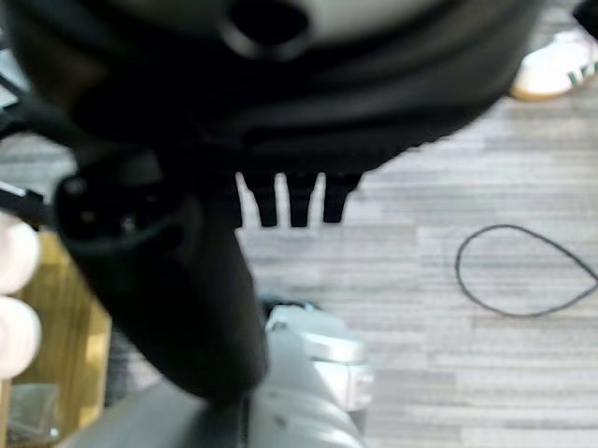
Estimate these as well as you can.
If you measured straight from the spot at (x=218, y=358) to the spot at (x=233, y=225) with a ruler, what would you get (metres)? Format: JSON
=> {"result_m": 0.04}
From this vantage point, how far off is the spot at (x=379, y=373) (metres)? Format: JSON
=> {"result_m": 0.53}
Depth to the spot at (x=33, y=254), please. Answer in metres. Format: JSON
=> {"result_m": 0.32}
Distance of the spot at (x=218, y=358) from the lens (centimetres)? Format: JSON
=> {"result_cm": 8}
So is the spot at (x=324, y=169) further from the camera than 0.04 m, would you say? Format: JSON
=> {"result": true}
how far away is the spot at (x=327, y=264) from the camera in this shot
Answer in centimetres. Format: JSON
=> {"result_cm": 57}
